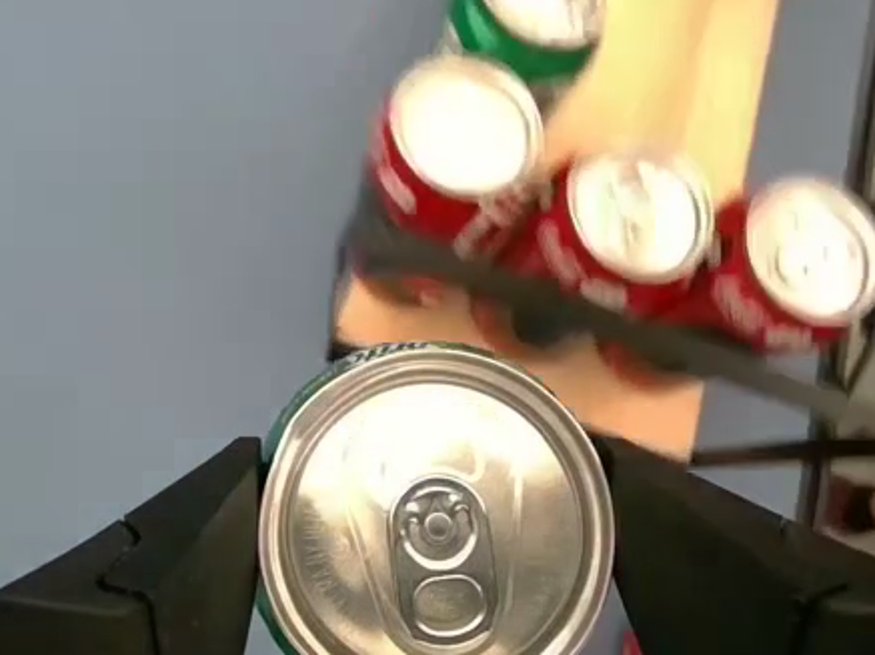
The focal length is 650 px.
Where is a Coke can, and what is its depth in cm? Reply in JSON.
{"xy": [617, 241], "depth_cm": 21.5}
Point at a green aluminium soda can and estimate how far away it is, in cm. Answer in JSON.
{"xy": [533, 29], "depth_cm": 22.9}
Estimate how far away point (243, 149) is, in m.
0.38
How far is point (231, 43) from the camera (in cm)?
39.5
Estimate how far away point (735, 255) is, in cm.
22.7
